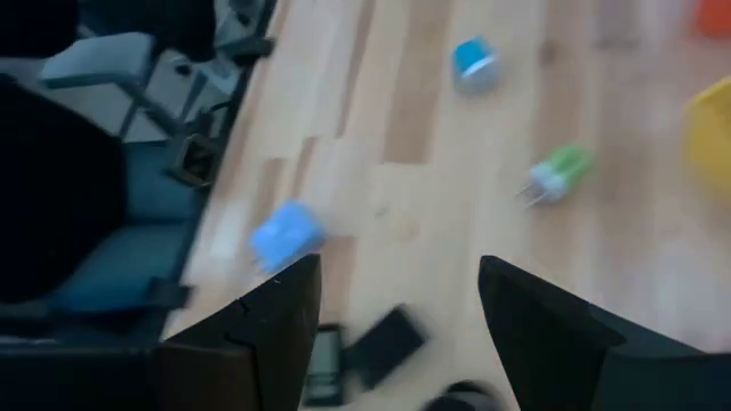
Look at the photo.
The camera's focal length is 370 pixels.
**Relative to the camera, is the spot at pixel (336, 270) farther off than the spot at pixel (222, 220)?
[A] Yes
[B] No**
[B] No

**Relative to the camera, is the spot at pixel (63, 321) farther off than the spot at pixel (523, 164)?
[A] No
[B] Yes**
[B] Yes

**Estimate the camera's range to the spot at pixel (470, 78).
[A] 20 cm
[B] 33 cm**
[B] 33 cm

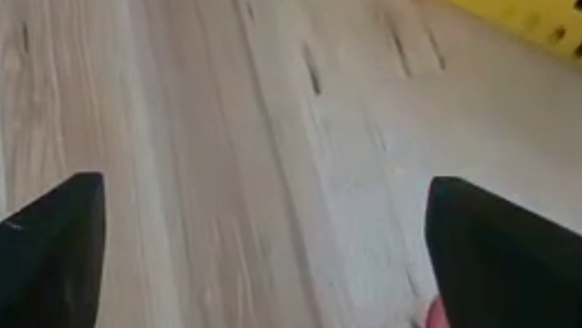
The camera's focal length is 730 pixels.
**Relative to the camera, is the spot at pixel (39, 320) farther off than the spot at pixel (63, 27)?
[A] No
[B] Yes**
[A] No

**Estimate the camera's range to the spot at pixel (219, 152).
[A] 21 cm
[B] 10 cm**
[A] 21 cm

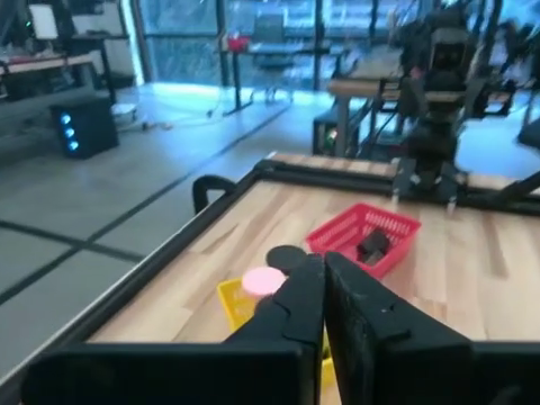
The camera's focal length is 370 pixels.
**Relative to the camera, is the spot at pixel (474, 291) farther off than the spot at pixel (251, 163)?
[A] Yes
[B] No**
[B] No

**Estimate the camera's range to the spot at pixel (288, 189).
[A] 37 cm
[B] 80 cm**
[B] 80 cm

